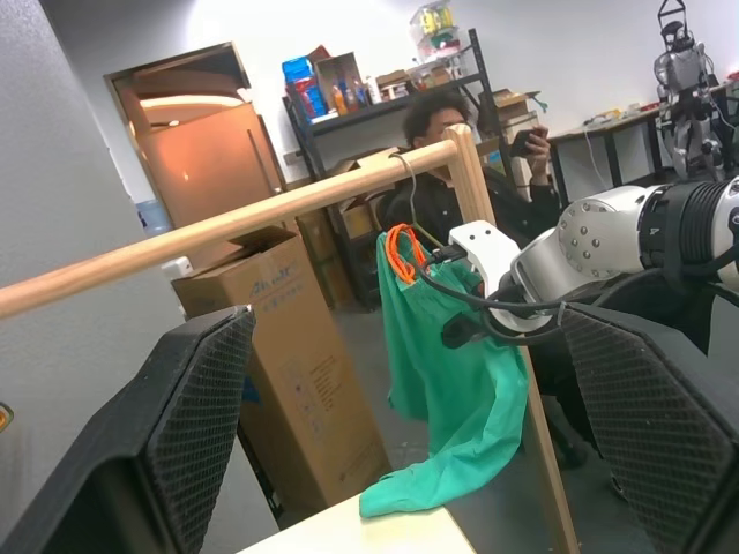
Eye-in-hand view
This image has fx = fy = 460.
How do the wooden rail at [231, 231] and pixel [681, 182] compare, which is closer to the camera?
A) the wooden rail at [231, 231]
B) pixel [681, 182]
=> B
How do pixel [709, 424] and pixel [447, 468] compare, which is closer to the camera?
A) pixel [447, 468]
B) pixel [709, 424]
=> B
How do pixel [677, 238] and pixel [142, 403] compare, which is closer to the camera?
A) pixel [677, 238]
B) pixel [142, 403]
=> B
